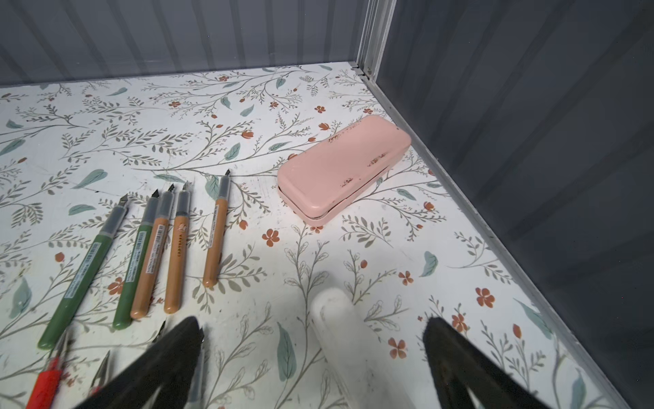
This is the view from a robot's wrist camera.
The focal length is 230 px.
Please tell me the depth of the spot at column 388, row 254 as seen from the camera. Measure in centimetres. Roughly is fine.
22 centimetres
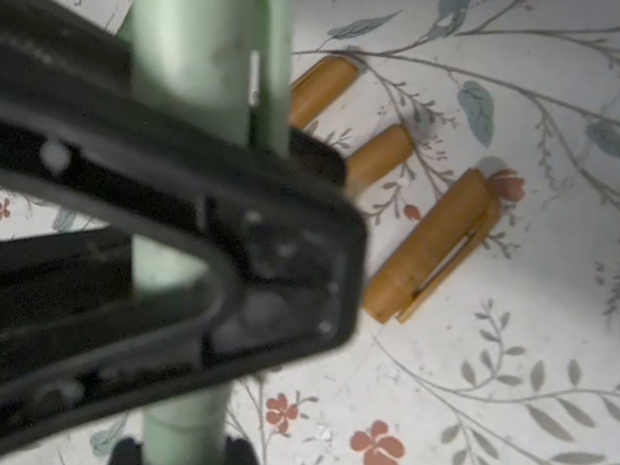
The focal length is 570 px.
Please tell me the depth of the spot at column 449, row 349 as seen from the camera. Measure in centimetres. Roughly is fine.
21 centimetres
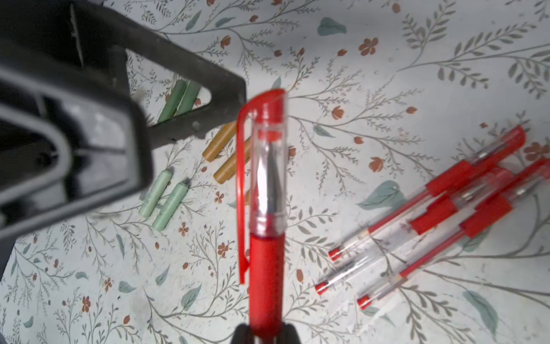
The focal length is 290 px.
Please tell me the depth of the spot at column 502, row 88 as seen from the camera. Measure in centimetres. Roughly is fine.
21 centimetres
